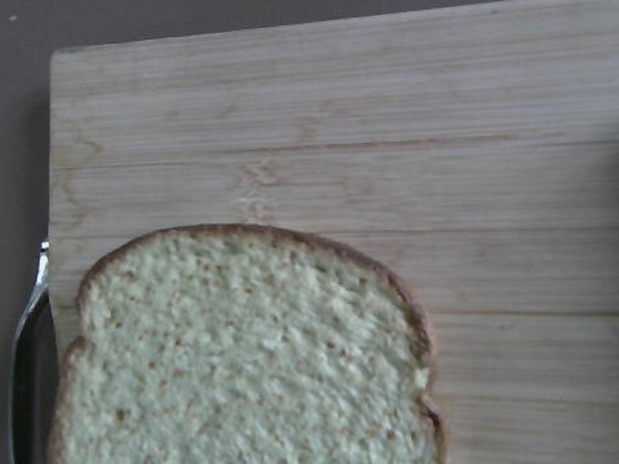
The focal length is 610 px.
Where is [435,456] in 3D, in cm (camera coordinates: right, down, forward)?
(3.3, 5.9, 15.9)

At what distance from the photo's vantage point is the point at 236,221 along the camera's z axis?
0.19 meters

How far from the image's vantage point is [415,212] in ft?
0.58

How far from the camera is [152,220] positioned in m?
0.20

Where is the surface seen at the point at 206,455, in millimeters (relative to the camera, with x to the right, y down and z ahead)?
(-28, 62, 171)

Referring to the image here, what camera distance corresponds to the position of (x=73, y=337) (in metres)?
0.20

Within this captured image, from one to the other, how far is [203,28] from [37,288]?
4.19 inches

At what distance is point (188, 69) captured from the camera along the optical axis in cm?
19.8

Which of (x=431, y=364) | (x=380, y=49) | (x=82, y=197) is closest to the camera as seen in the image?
(x=431, y=364)

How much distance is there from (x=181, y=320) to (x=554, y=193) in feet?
0.36

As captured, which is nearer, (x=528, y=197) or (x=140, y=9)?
(x=528, y=197)

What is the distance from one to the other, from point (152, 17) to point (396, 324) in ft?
0.45

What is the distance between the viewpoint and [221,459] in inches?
6.70

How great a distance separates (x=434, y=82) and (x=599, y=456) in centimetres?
11.4

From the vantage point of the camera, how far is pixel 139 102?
0.20m

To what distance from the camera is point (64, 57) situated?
0.21 meters

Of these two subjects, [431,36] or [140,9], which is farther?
[140,9]

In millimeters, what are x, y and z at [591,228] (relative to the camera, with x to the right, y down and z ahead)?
(78, -1, 167)

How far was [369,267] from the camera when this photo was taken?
164 millimetres

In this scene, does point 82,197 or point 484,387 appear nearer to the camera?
point 484,387

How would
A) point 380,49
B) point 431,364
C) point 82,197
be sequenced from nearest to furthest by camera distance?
point 431,364, point 380,49, point 82,197

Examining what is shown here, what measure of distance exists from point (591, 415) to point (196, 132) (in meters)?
0.14

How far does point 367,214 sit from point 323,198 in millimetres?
14
